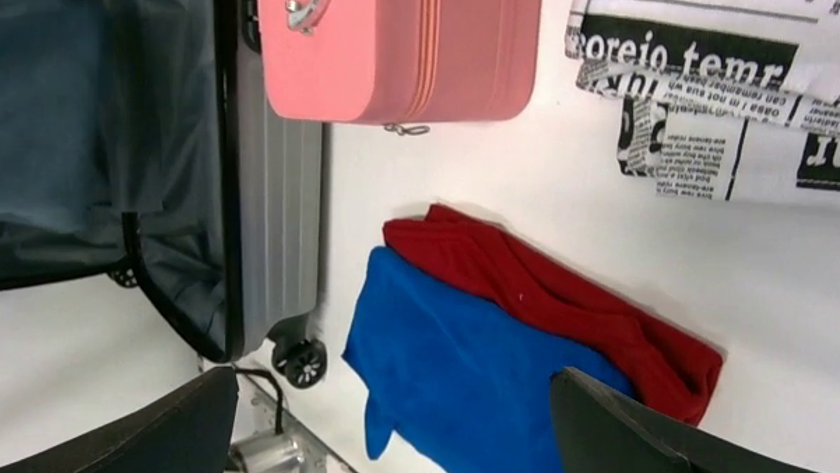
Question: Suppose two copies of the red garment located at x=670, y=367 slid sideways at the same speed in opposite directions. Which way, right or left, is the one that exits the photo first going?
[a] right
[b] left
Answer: [a]

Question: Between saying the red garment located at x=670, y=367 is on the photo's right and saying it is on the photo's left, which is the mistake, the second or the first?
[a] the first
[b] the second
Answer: [b]

